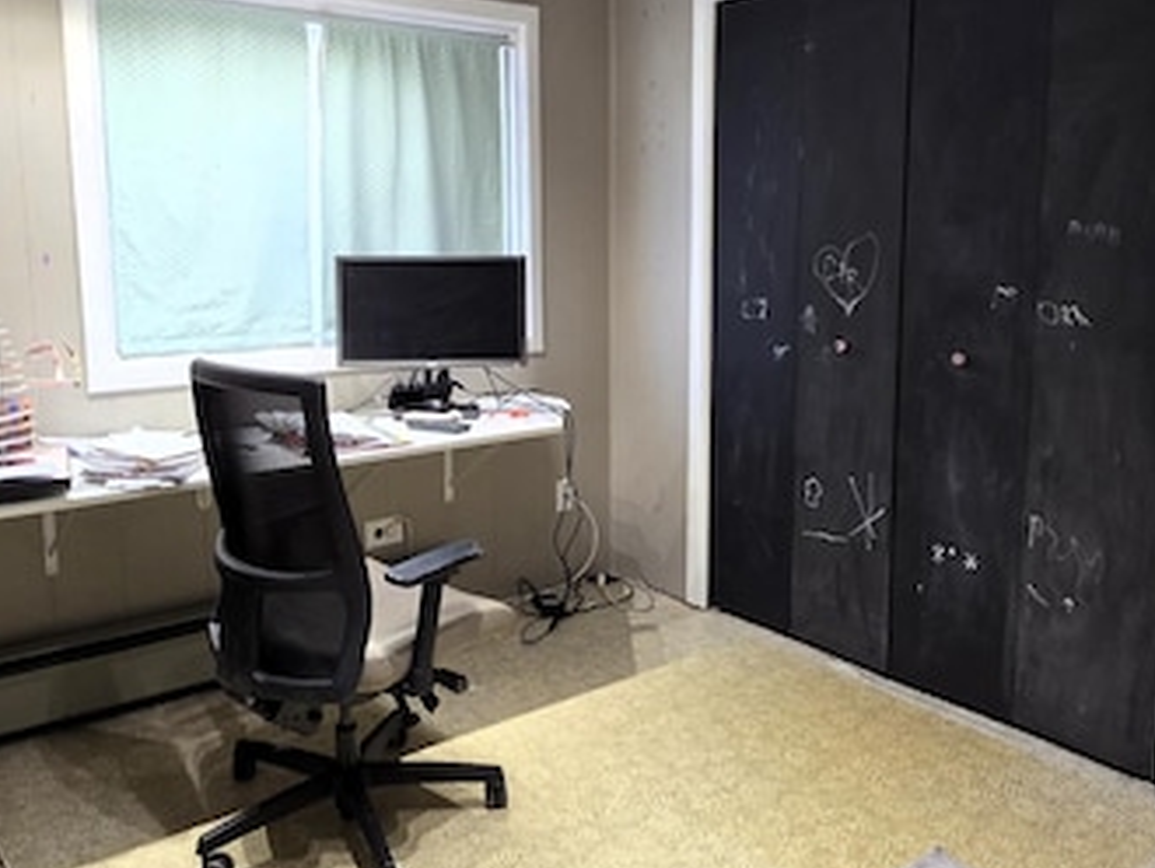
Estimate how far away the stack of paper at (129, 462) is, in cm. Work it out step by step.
Edge pixels: (70, 462), (202, 454)
True span: about 33.5 cm
Span in the image = sqrt((202 - 70)^2 + (462 - 454)^2) = 132 px
Focal length: about 980 px
Depth = focal length * true span / span in the image = 980 * 33.5 / 132 = 248.7 cm
